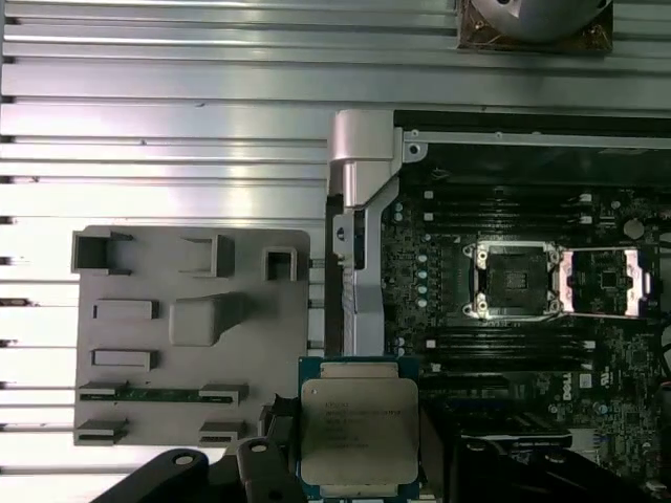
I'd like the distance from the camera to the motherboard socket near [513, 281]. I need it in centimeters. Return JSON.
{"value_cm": 39.1}
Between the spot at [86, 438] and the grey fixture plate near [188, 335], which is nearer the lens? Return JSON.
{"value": "grey fixture plate near [188, 335]"}
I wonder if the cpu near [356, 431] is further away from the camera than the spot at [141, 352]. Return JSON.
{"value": false}
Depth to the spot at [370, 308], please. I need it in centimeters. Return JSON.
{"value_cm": 24.1}
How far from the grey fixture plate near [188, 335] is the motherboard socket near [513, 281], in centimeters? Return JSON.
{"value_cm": 29.3}
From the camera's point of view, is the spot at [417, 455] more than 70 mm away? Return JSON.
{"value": true}
